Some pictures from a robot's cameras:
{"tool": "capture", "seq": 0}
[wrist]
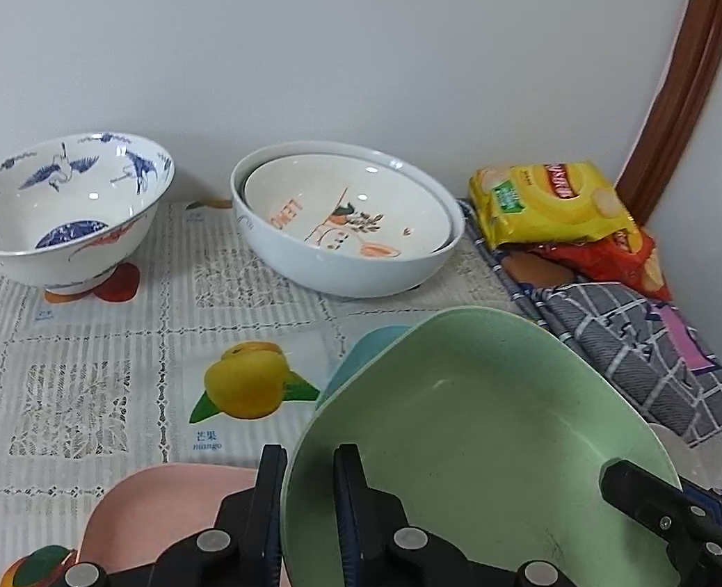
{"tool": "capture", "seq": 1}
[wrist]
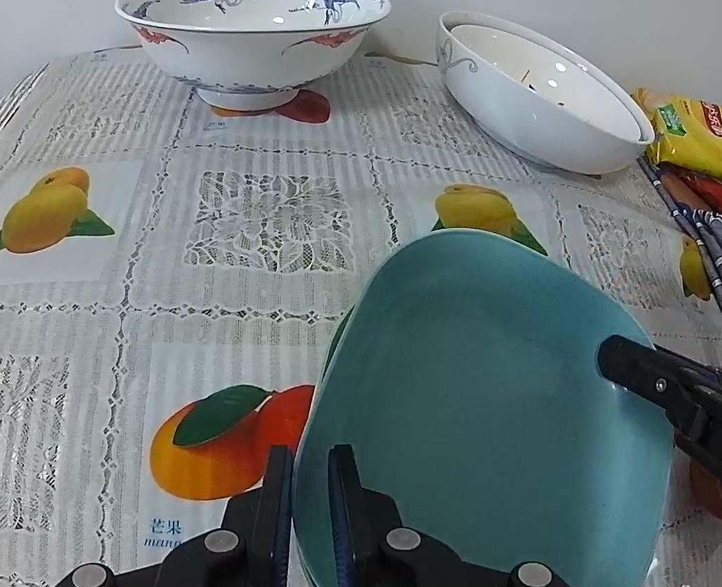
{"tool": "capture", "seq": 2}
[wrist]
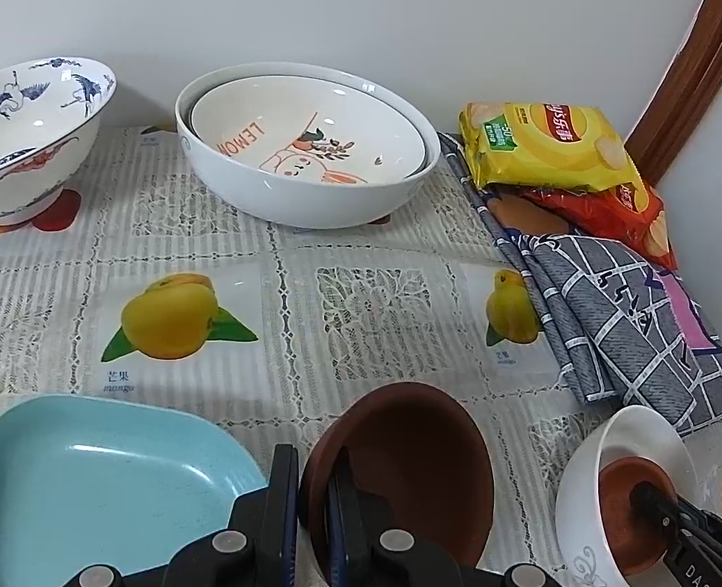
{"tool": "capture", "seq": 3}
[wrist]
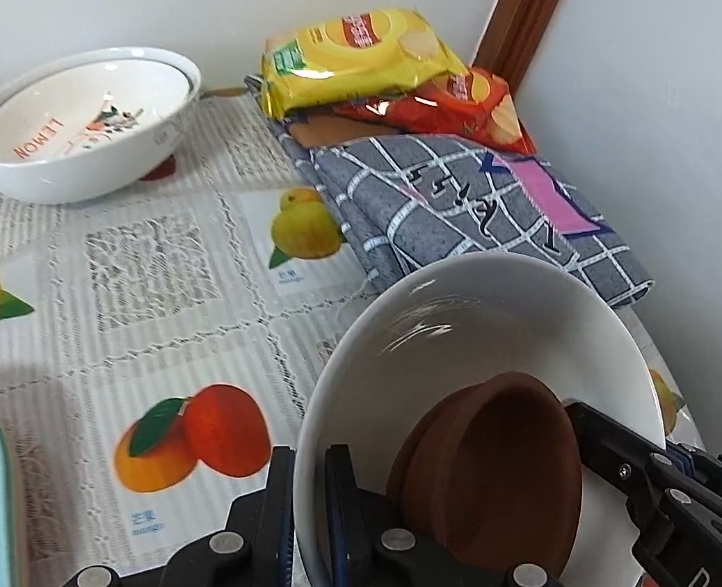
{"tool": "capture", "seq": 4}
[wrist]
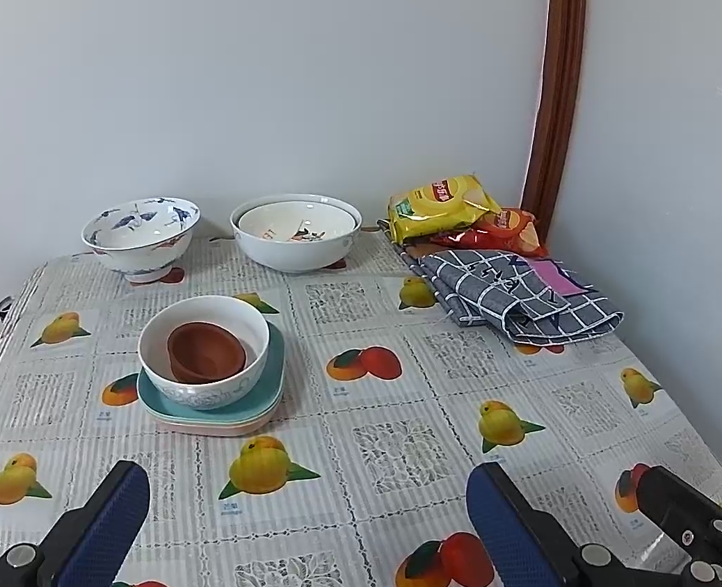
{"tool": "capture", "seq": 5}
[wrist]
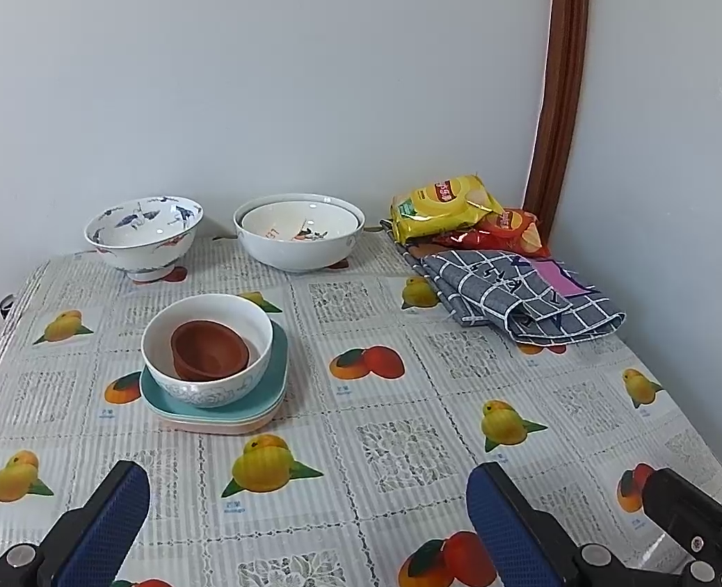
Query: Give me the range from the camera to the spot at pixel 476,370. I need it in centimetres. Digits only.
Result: 48
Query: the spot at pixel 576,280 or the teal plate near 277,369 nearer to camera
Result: teal plate near 277,369
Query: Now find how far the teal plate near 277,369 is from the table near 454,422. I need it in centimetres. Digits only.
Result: 18
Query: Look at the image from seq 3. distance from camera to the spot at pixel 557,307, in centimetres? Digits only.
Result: 13
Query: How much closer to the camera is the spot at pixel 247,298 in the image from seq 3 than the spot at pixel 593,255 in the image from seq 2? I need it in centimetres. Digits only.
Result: 7
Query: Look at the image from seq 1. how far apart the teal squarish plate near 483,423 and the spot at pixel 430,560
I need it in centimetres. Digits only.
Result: 9
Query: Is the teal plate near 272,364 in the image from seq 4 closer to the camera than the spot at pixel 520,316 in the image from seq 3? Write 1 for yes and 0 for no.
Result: 0
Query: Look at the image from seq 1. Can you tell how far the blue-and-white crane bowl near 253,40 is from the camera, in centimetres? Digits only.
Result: 19
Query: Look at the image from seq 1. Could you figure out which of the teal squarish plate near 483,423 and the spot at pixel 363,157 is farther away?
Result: spot at pixel 363,157
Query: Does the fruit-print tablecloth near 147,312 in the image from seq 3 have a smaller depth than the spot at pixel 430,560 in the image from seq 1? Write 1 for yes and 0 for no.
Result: 0
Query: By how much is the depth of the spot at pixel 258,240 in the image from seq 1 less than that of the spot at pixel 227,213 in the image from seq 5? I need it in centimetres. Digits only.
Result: 50
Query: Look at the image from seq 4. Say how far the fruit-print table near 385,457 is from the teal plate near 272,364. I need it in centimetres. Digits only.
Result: 14
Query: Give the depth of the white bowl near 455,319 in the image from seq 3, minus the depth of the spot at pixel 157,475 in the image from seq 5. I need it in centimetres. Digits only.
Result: -18
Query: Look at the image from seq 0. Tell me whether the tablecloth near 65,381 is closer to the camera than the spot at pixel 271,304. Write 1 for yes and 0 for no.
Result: 1
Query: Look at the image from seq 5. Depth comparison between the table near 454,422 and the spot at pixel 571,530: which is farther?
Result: table near 454,422
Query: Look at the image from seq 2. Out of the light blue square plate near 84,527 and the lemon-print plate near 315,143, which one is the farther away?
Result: lemon-print plate
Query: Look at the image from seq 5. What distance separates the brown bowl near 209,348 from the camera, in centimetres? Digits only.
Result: 38
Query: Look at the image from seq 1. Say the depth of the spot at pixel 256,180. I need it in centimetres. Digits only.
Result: 23
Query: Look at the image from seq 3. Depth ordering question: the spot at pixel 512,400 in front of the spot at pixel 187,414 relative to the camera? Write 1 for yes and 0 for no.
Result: 1
